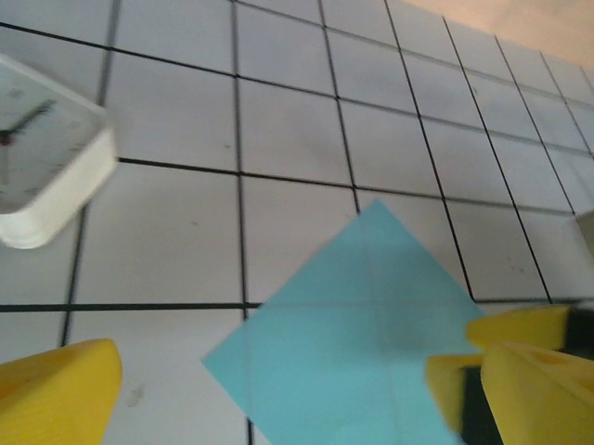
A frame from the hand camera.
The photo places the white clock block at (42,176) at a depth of 7.5in.
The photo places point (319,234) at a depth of 11.1in.
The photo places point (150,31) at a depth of 11.9in.
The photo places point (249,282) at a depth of 9.7in.
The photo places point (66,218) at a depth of 8.5in.
